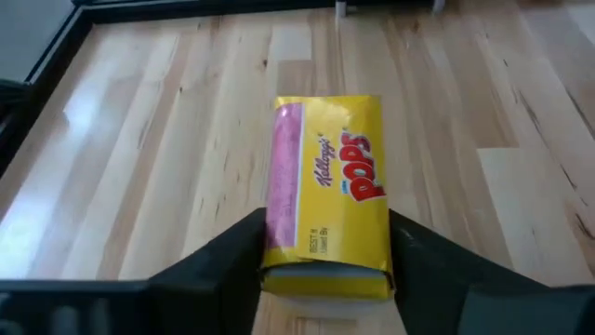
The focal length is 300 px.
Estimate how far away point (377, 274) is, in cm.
8.3
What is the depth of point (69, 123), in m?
0.295
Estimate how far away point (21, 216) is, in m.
0.245
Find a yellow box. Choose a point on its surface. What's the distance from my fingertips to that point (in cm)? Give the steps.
Where the fingertips would meet: at (327, 222), depth ≈ 11.0 cm
Yellow box: at (327, 252), depth ≈ 7.9 cm
Forward = object depth - fingertip depth = 7.9 - 11.0 = -3.1 cm
Right of the fingertips ≈ -0.3 cm
Down from the fingertips ≈ 0.3 cm
Total distance = sqrt(forward^2 + right^2 + down^2) = sqrt((-3.1)^2 + (-0.3)^2 + 0.3^2) = 3.1 cm
